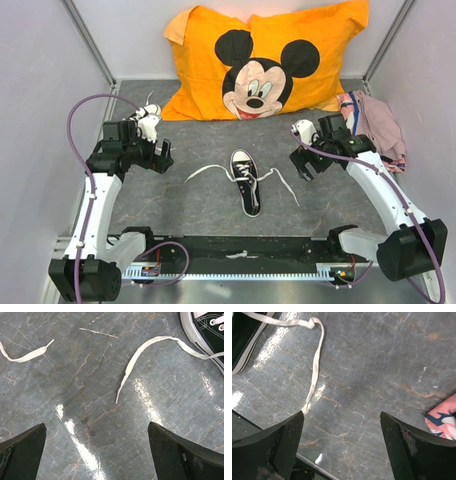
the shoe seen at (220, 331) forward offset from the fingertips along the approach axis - 19.3 centimeters
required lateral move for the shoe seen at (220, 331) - right
